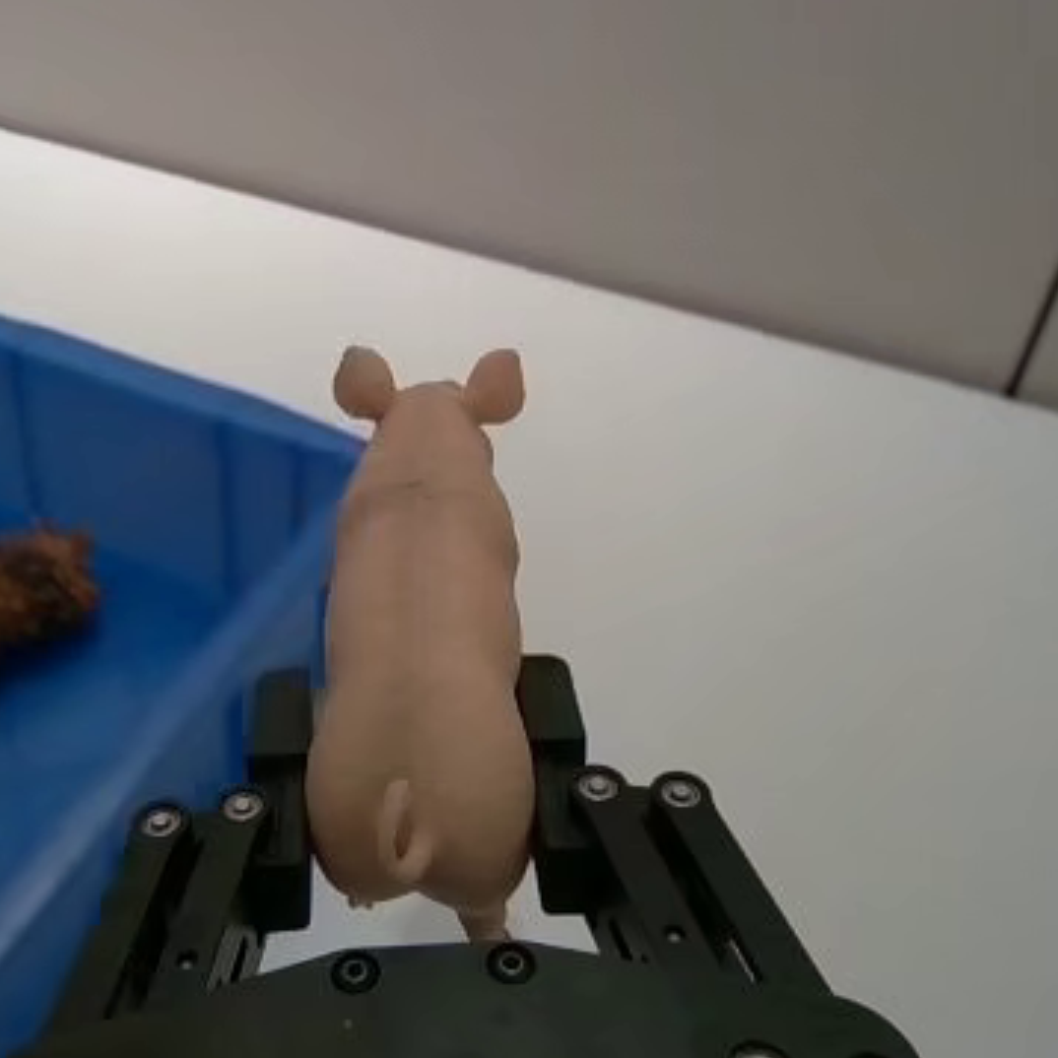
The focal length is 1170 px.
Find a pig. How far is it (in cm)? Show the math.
Location: (421, 781)
Opposite edges: (326, 642), (518, 642)
Size in pixels = 518 - 326 = 192 px
Physical size: about 2.6 cm
Depth = focal length * physical size / size in pixels = 1170 * 2.6 / 192 = 15.8 cm
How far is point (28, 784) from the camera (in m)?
0.30
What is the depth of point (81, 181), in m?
0.60
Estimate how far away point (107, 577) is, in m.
0.36
